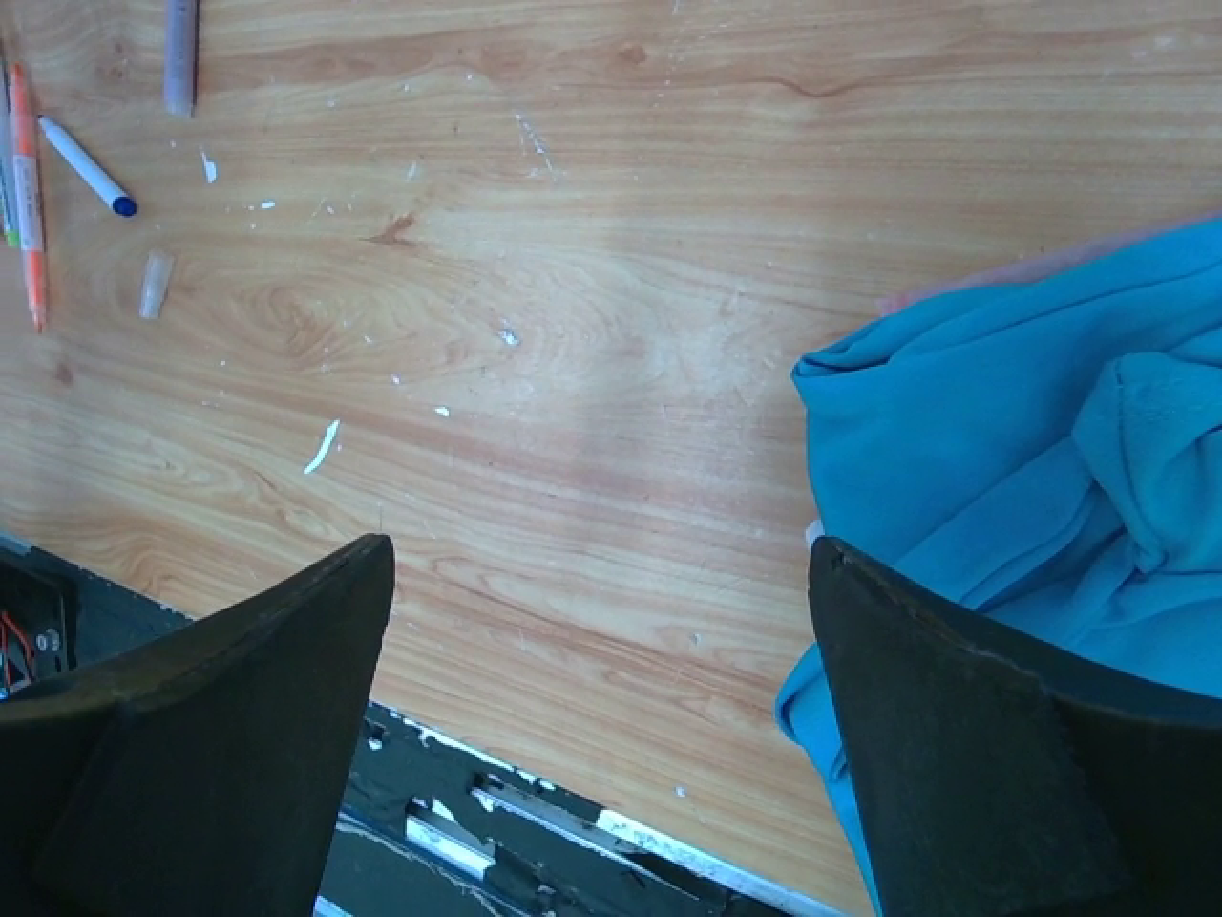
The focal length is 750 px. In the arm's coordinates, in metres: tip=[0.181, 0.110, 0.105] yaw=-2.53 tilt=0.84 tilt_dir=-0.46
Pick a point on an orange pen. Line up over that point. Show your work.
Orange pen: pixel (35, 243)
Going straight down, the gripper lands at: (730, 476)
Error right in the picture ≈ -0.394 m
Error up in the picture ≈ 0.094 m
Picture right, in the arm's axes = (cos(yaw), sin(yaw)) = (cos(-2.53), sin(-2.53)) = (-0.819, -0.574)
Picture up, in the arm's axes = (-sin(yaw), cos(yaw)) = (0.574, -0.819)
Move = error right * picture right + error up * picture up = -0.394 * (-0.819, -0.574) + 0.094 * (0.574, -0.819) = (0.377, 0.149) m
Goal = tip + move = (0.181, 0.110) + (0.377, 0.149) = (0.558, 0.259) m
Length of the move = sqrt(0.377^2 + 0.149^2) = 0.405 m
Lined up already (within 0.02 m)? 0.405 >= 0.02, so no
